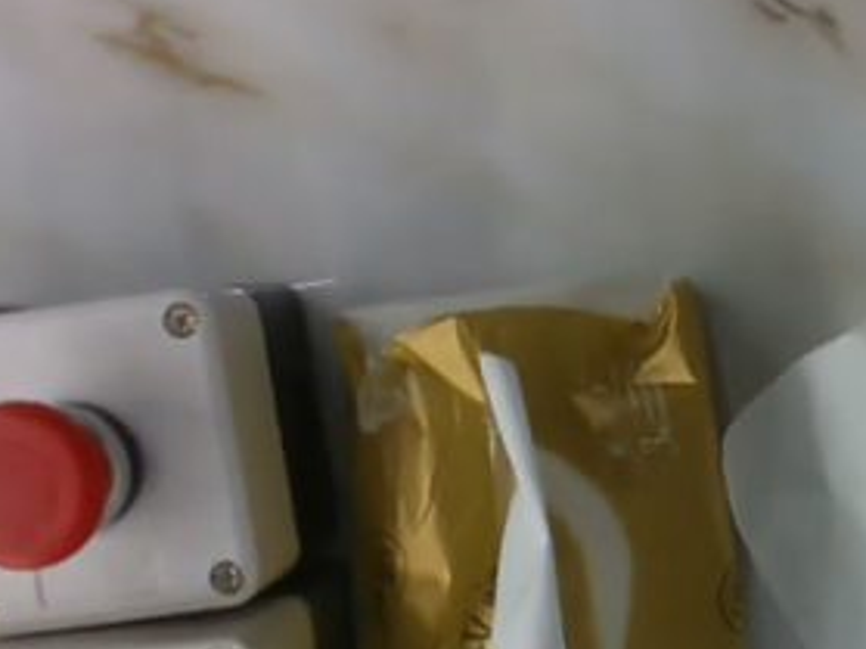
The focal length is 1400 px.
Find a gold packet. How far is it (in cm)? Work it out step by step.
Position in the image: (613, 371)
Endpoints: (359, 578), (733, 544)
Apparent size = sqrt((733 - 359)^2 + (578 - 544)^2) = 376 px
Physical size: about 9.3 cm
Distance from the camera = focal length * physical size / apparent size = 1400 * 9.3 / 376 = 34.6 cm
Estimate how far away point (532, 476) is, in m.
0.293
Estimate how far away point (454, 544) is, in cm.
33.2
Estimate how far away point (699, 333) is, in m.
0.340
